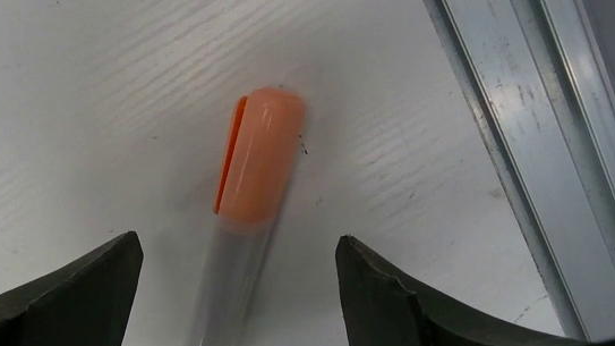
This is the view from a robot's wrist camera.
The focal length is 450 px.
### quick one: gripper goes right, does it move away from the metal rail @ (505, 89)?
nope

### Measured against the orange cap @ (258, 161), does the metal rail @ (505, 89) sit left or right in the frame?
right

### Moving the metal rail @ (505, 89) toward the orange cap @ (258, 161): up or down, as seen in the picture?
down

